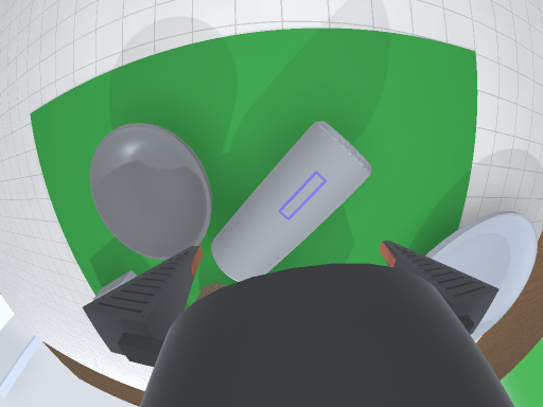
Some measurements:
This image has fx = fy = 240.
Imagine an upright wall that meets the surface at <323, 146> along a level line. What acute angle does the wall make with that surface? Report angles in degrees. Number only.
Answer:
54
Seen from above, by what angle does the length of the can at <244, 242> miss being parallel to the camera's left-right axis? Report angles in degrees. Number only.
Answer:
51
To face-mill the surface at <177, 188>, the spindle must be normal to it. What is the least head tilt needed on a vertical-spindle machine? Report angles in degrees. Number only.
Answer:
0
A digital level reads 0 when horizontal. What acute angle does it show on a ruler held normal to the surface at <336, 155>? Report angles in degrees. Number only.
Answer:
74
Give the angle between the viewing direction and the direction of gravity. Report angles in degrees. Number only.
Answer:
24
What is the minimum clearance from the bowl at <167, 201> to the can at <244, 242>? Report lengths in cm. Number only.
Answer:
1
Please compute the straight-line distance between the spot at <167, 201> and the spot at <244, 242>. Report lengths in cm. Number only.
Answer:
10
